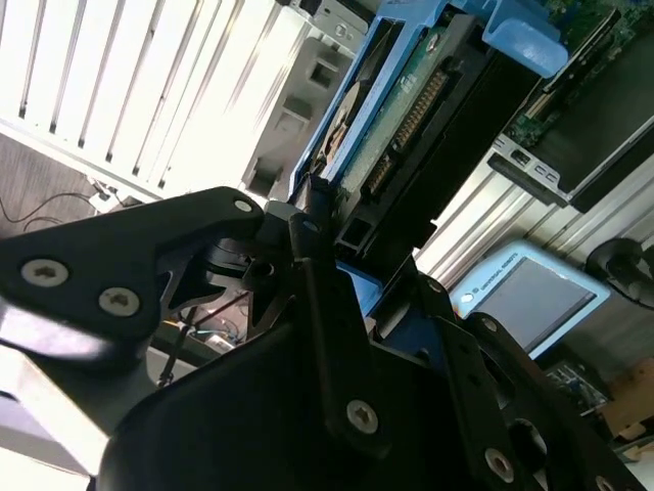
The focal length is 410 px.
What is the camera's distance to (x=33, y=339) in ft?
0.205

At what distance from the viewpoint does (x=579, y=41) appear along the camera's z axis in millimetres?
403

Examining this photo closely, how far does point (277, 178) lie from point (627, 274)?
54.9cm

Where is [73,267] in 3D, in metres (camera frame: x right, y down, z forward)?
(-0.044, 0.004, 0.070)

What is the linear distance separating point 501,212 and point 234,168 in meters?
0.402

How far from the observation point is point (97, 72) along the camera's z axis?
1.692 feet

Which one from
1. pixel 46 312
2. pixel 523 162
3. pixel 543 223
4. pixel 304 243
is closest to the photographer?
pixel 46 312

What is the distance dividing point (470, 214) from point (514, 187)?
0.234 ft

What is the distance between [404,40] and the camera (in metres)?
0.134

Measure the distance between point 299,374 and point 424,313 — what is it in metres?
0.048

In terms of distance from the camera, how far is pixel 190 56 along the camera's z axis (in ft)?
1.650

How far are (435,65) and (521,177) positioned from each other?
13.79 inches

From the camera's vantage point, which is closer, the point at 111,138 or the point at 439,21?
the point at 439,21

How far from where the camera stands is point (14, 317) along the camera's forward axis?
0.061 metres

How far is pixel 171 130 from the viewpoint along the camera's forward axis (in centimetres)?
55.7

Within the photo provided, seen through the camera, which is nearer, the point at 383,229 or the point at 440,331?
the point at 440,331

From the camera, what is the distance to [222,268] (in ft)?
0.353

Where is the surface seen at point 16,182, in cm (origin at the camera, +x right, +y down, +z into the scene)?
(-118.4, -23.4, 153.9)

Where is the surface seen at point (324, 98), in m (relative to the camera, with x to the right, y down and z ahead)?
(-0.001, -0.184, 0.515)

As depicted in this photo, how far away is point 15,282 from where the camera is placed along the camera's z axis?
0.207 feet

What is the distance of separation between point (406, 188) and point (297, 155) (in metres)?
0.459

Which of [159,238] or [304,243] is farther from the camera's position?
[304,243]

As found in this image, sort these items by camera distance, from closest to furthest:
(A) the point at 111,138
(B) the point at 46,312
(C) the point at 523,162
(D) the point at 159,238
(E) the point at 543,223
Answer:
(B) the point at 46,312
(D) the point at 159,238
(C) the point at 523,162
(A) the point at 111,138
(E) the point at 543,223
